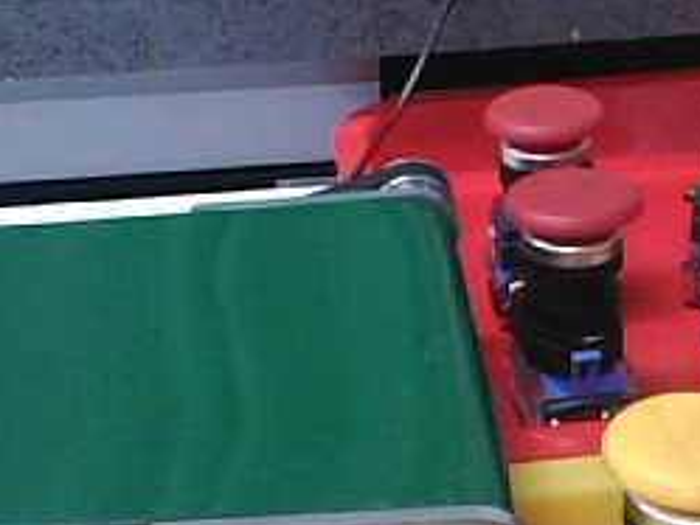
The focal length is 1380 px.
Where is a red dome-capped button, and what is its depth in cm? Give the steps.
Position in the image: (569, 209)
Endpoints: (507, 207), (639, 207)
Span in the image = 639 - 507 = 132 px
True span: about 3.6 cm
Distance from the camera = focal length * true span / span in the image = 1380 * 3.6 / 132 = 37.6 cm
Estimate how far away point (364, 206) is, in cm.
40.9
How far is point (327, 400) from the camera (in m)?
0.324
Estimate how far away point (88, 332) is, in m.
0.361
